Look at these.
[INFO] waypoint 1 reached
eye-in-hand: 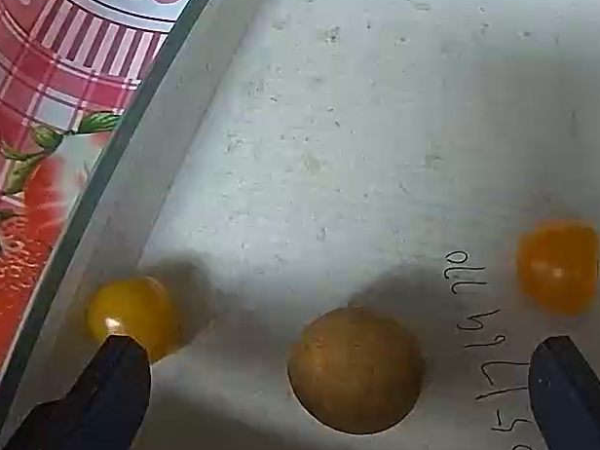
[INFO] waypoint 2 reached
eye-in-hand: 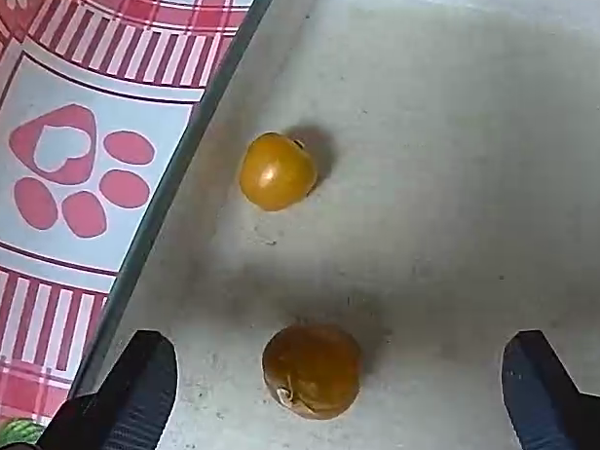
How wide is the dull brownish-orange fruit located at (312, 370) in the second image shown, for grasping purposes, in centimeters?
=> Maybe 2.2 centimeters.
